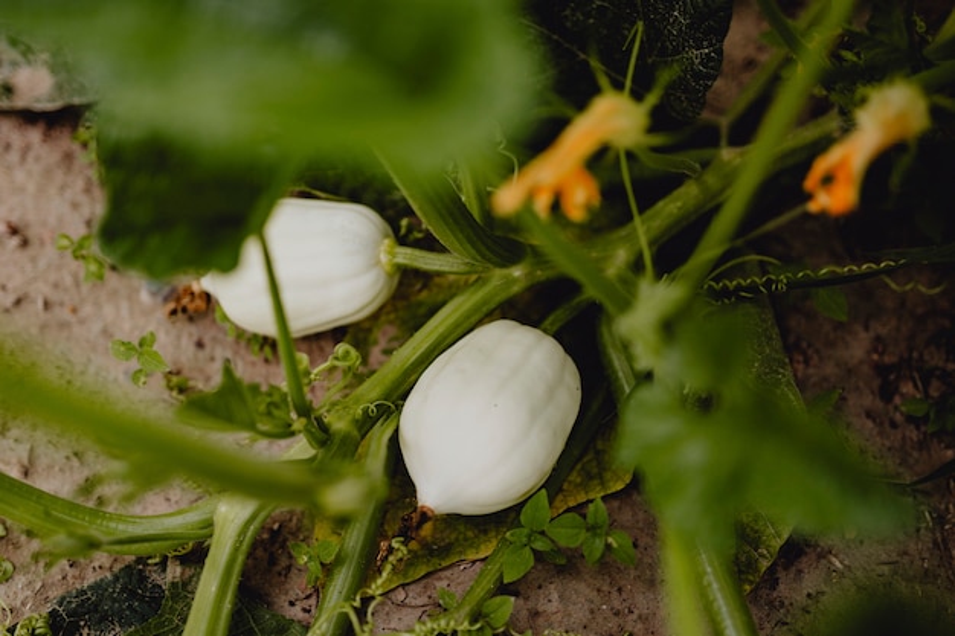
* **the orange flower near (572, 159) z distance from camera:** 61.7 cm.
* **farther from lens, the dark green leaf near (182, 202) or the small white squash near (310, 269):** The small white squash.
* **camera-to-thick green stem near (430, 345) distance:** 89.8 cm.
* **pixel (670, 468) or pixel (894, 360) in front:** Pixel (670, 468).
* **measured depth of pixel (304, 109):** 54.4 cm.
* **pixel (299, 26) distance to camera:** 59.0 cm.
